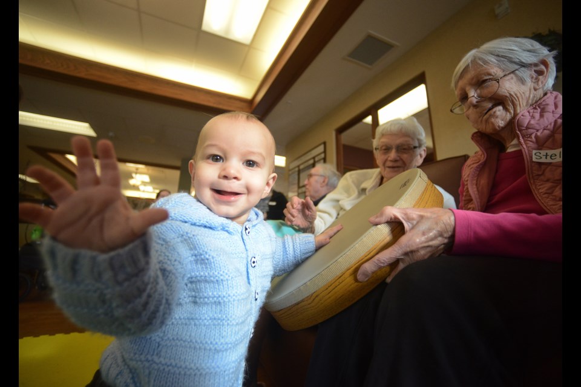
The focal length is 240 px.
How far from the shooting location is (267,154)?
767 mm

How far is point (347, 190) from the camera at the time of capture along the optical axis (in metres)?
2.00

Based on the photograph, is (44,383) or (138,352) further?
(44,383)

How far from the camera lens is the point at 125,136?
18.3 ft

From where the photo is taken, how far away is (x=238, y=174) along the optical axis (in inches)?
26.2

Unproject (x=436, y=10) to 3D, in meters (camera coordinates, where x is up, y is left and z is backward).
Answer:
(1.75, -1.39, -2.28)

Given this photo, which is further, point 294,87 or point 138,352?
point 294,87

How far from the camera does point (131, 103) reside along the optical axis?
418cm

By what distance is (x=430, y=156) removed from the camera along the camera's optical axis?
3.84 m

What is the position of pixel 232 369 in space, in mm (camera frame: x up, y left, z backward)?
(-412, 136, -556)

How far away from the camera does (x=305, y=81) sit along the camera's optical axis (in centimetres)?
343

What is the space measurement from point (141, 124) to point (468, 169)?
18.5 ft

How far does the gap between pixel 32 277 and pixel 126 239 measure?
17.5 ft

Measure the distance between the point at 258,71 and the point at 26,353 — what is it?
3712 millimetres

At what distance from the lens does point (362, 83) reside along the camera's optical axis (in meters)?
3.41

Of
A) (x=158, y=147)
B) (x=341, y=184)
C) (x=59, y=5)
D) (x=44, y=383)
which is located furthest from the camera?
(x=158, y=147)

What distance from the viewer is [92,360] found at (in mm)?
1451

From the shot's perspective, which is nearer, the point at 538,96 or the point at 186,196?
the point at 186,196

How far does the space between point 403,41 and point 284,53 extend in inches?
54.8

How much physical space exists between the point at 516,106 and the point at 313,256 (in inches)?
38.4

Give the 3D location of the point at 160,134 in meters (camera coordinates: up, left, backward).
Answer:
(1.34, 2.96, -5.39)

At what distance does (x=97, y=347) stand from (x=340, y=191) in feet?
6.80

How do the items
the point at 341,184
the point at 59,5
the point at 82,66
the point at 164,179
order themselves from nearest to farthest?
the point at 341,184 → the point at 59,5 → the point at 82,66 → the point at 164,179
